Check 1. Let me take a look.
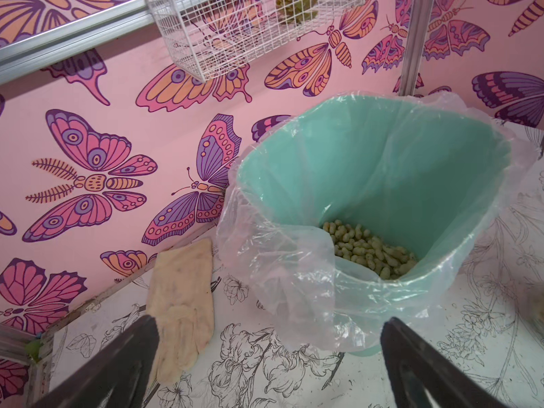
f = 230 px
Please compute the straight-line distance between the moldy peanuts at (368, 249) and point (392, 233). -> Around 4.8 centimeters.
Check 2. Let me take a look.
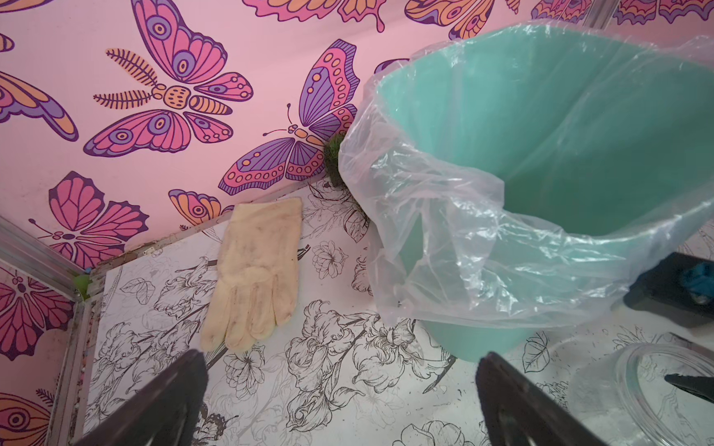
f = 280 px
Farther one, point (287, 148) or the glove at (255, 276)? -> Probably point (287, 148).
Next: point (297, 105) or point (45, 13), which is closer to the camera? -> Closer: point (45, 13)
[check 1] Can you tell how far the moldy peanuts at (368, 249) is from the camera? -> Estimated at 41.1 centimeters.
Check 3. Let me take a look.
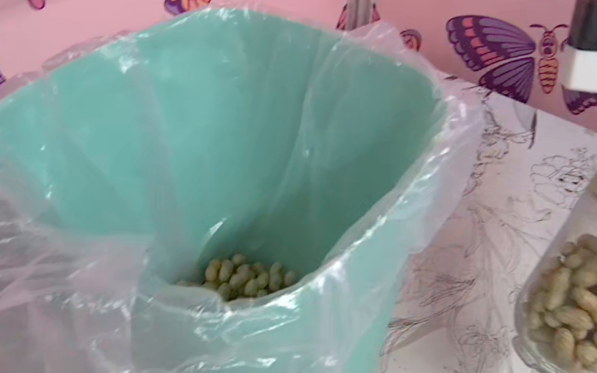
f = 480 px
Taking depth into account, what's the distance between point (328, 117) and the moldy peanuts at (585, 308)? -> About 20.9 centimeters.
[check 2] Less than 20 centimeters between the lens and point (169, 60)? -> No.
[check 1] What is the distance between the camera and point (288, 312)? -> Around 16.4 centimeters.
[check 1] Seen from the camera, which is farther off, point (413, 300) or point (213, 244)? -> The farther one is point (213, 244).
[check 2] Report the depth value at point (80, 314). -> About 44.8 centimeters from the camera.
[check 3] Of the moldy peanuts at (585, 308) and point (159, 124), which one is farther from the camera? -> Looks like point (159, 124).
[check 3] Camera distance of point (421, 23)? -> I'd estimate 84.4 centimeters.
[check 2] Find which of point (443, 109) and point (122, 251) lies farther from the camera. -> Point (122, 251), I'd say.
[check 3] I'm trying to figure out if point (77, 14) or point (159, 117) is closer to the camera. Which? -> Point (159, 117) is closest.
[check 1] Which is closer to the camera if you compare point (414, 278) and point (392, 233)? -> Should be point (414, 278).
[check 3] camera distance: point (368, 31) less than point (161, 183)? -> Yes.
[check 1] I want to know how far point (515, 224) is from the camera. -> I'd say 41.1 centimeters.
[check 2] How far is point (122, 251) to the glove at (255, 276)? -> Around 29.9 centimeters.
